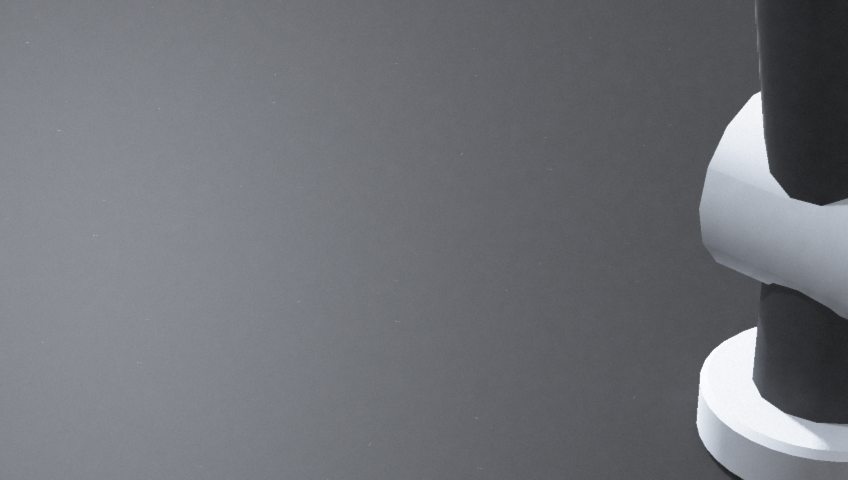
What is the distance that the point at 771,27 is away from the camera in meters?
1.003

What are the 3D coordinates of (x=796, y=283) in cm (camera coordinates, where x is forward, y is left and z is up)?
(108.0, -19.4, -2.3)

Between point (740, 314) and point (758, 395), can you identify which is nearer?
point (758, 395)

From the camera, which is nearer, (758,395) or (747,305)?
(758,395)

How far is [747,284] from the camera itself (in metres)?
1.314

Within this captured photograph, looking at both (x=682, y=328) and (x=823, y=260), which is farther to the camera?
(x=682, y=328)

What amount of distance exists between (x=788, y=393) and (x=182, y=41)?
0.683 meters

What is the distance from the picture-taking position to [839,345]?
1.096 meters

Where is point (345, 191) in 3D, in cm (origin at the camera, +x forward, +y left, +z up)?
(141.9, 5.4, 3.3)

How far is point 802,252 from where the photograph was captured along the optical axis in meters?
1.062

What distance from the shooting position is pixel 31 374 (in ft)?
4.009

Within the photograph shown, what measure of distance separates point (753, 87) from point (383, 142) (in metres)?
0.292

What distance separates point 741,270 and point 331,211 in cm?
36.2

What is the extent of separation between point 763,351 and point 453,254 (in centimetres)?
27.5

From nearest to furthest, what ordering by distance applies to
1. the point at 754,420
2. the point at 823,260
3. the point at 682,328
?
the point at 823,260, the point at 754,420, the point at 682,328

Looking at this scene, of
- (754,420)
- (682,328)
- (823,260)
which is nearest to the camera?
(823,260)

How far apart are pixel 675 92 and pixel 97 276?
480mm

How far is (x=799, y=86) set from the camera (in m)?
1.010

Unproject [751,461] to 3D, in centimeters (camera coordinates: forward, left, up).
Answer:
(111.9, -17.6, -11.9)

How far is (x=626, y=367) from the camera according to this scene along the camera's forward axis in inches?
48.46

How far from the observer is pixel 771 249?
1.078 metres

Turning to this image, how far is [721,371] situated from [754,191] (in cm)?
13.3

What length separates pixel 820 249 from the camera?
3.459ft
